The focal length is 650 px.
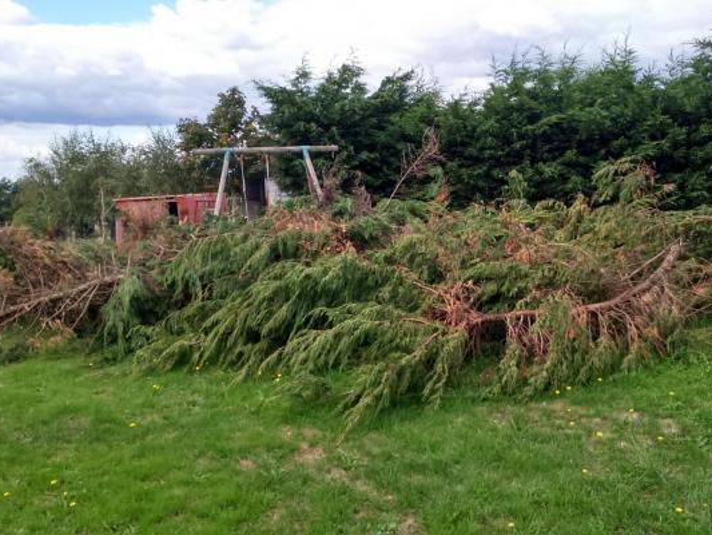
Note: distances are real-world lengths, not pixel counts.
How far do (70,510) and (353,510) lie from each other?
4.88 feet

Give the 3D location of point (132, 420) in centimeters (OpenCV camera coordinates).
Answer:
(-159, 109, 463)

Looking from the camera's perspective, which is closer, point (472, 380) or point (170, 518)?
point (170, 518)

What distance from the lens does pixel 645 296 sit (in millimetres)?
4960

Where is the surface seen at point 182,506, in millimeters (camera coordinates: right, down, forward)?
(-902, 1239, 3364)

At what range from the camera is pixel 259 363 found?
5.48 meters

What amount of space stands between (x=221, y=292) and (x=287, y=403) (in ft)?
6.40

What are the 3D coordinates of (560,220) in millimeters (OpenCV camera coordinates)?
(2178, -505, 6863)

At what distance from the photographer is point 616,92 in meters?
9.21

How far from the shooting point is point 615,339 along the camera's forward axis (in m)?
4.88

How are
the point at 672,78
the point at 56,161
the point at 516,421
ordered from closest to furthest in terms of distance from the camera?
the point at 516,421, the point at 672,78, the point at 56,161

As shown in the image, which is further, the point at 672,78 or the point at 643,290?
the point at 672,78

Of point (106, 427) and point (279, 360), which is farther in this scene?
point (279, 360)

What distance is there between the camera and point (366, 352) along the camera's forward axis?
496 centimetres

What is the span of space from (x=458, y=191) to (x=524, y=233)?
4.37 meters

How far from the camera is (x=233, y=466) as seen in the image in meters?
3.82

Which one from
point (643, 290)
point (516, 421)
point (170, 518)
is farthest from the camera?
point (643, 290)

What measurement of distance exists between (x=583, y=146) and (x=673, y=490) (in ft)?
22.9

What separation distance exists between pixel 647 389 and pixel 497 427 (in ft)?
3.70

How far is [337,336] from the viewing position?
505 cm

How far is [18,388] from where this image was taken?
18.4 ft

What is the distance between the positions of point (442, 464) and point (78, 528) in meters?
1.93

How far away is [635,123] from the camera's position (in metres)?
8.91
